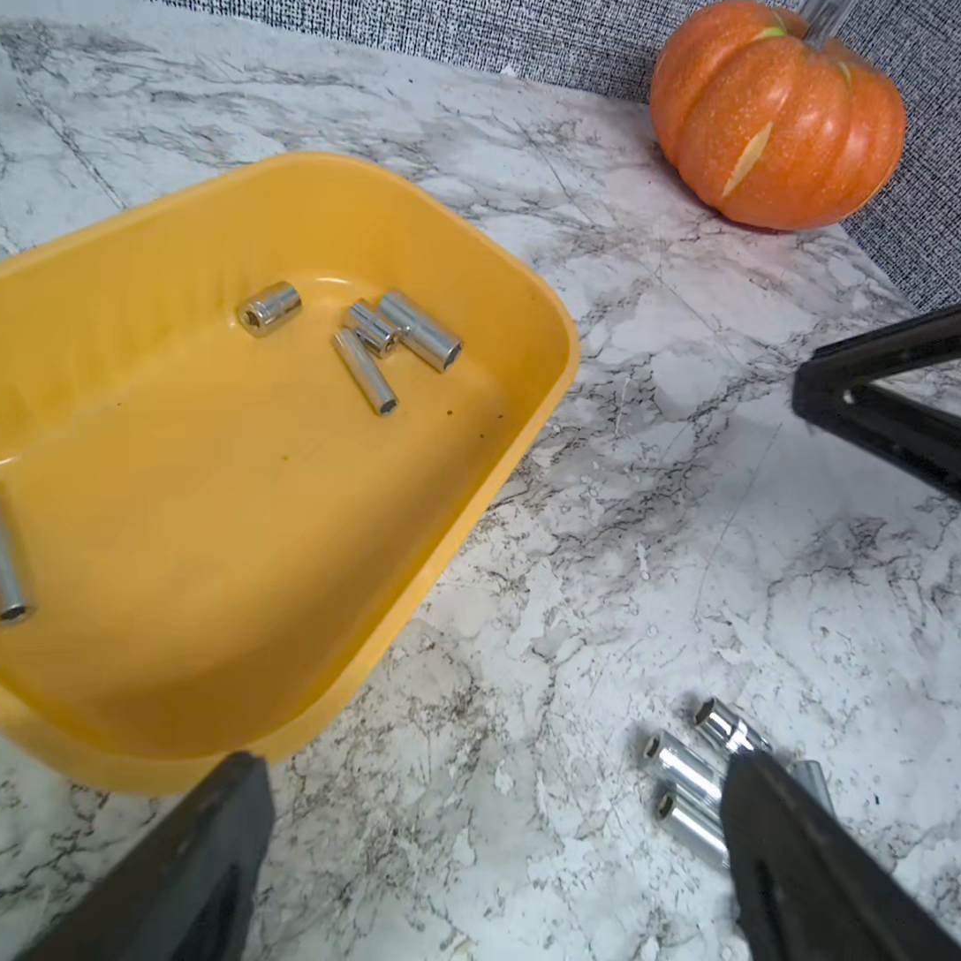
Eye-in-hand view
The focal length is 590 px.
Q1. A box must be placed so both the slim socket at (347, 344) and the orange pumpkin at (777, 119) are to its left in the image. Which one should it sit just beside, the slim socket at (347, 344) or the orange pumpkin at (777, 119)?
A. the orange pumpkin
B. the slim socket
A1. A. the orange pumpkin

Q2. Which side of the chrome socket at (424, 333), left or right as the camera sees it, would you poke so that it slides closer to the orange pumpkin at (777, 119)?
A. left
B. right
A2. A. left

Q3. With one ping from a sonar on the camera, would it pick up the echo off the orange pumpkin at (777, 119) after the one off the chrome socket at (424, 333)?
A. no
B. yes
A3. B. yes

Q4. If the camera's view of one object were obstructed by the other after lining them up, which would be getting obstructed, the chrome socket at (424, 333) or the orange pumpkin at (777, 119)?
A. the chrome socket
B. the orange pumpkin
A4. B. the orange pumpkin

